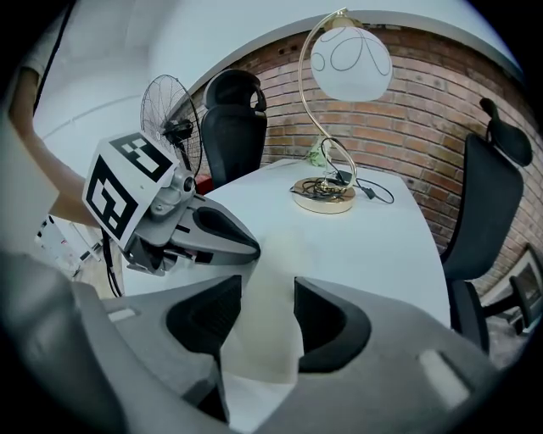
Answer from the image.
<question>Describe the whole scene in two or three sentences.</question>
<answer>A gripper's jaws reach over a white table, where a lamp with a round white shade stands on a wooden-looking base with a dark cable coiled on it. To the left is another gripper device carrying black-and-white square markers, with a person's arm behind it. Black office chairs, a fan and a curved-looking brick wall fill the background.</answer>
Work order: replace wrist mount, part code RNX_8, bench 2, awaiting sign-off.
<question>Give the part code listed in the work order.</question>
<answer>The part code is RNX_8.</answer>
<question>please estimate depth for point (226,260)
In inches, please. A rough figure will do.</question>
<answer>6 inches</answer>
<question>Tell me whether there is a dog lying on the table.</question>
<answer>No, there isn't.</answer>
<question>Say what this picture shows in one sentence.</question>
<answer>A wide-angle view from a gripper shows a white table with a globe-shaded lamp on it, office chairs around it and a brick wall behind.</answer>
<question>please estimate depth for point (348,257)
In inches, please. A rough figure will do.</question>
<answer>7 inches</answer>
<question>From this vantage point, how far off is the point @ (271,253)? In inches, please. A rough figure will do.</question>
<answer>8 inches</answer>
